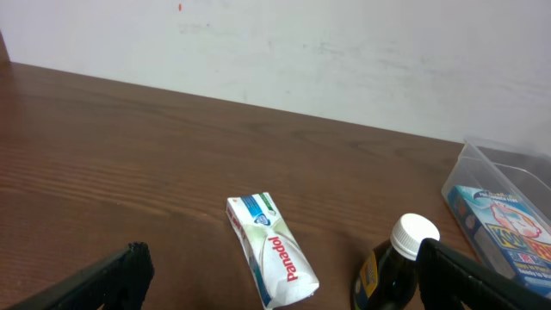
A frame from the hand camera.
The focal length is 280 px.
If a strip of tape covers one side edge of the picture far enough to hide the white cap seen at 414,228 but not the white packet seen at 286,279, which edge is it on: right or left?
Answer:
right
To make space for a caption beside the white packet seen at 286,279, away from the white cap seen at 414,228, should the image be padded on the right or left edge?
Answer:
left
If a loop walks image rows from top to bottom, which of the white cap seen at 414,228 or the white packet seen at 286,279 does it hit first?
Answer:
the white cap
